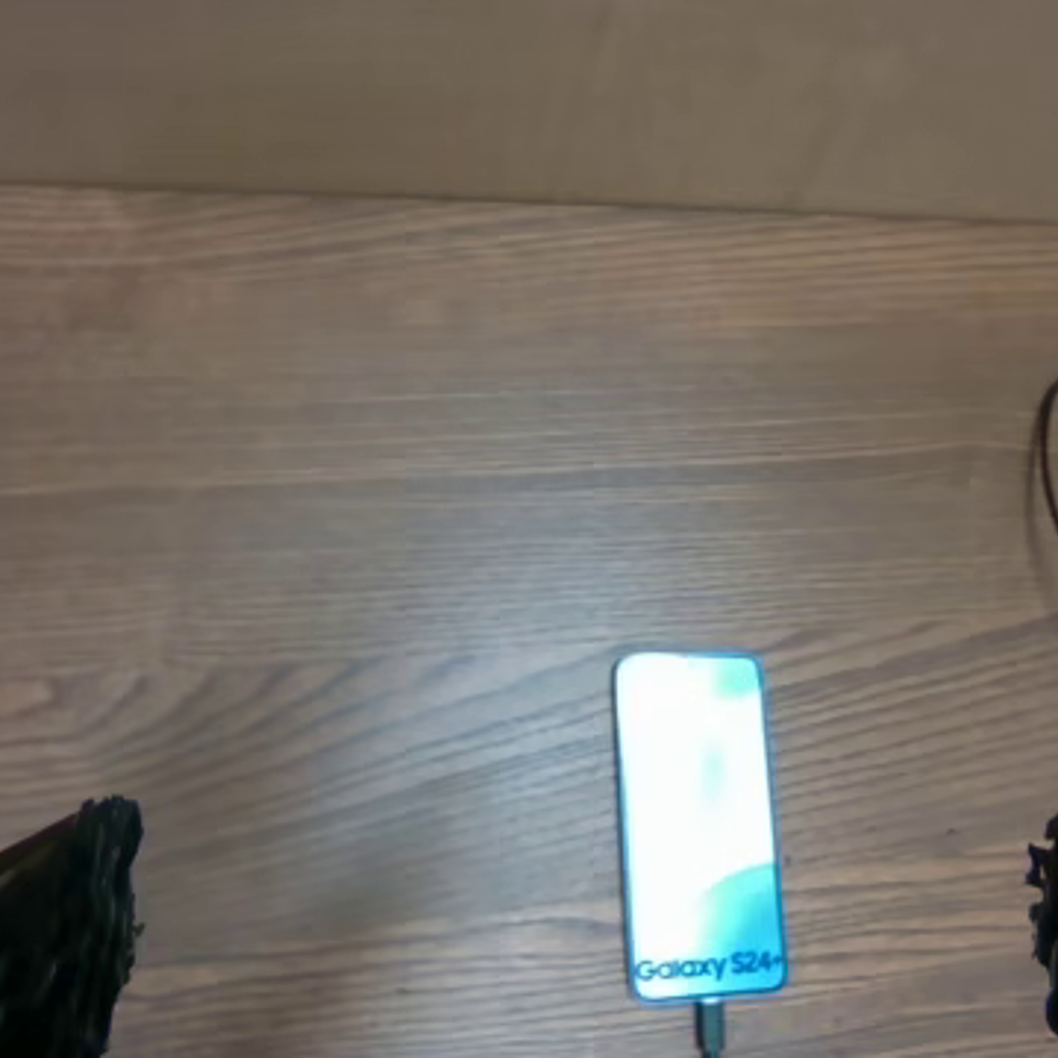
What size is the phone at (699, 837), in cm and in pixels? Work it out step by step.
Actual span ≈ 15.8 cm
Endpoints: (689, 653), (709, 996)
Span in pixels = √((709 - 689)² + (996 - 653)²) = 344 px
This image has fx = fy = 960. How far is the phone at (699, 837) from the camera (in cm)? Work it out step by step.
Distance = focal length × actual span / span in pixels = 960 × 15.8 / 344 = 44.1 cm
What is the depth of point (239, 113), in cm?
45.8
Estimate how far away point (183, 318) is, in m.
0.482
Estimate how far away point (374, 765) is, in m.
0.440
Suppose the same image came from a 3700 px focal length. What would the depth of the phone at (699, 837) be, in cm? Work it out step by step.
Distance = focal length × actual span / span in pixels = 3700 × 15.8 / 344 = 169.9 cm
